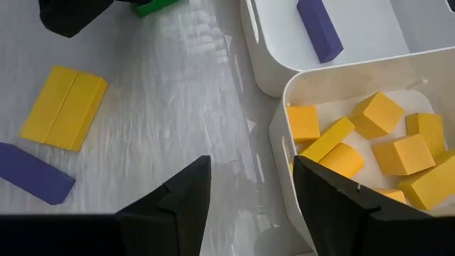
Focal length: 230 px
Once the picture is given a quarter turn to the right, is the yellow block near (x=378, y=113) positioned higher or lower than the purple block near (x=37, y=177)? lower
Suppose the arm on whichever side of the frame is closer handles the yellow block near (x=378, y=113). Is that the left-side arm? no
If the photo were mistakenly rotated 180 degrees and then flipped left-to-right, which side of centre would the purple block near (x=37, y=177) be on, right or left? left
